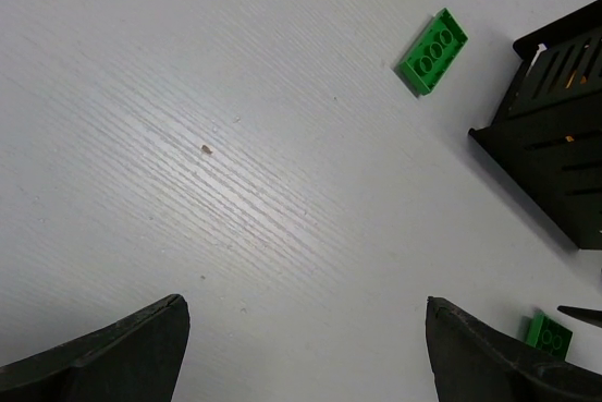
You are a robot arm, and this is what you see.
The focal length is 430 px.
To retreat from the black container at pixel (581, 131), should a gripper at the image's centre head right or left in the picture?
Left.
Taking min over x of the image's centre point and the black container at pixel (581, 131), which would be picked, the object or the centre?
The centre.
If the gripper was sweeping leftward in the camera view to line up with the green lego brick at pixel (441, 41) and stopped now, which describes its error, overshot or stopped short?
Overshot.
